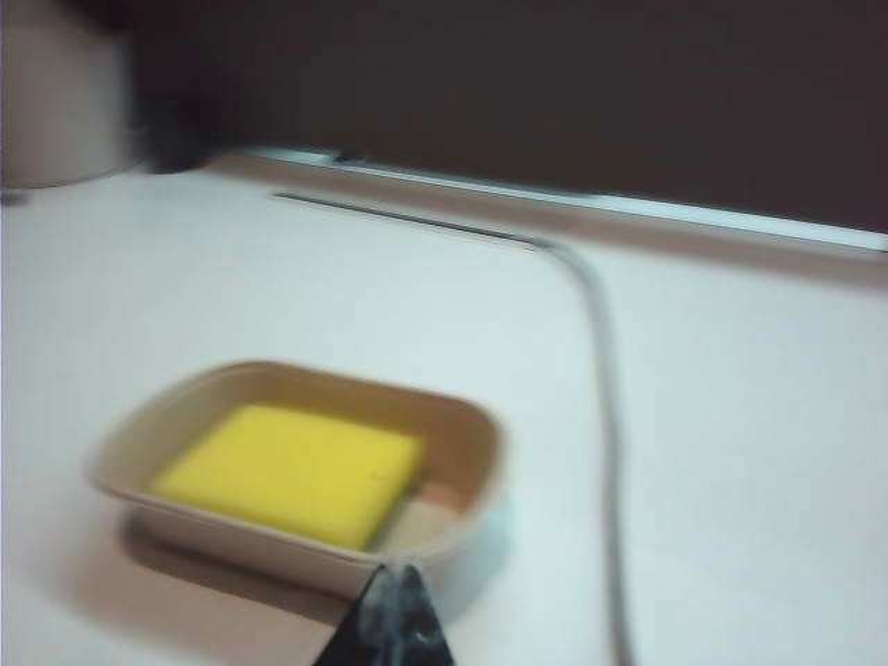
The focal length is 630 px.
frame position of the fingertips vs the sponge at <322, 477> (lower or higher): Lower
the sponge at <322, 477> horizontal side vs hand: Left
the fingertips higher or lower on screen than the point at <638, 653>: Higher
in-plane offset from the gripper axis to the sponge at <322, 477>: 53 mm to the left / 126 mm down
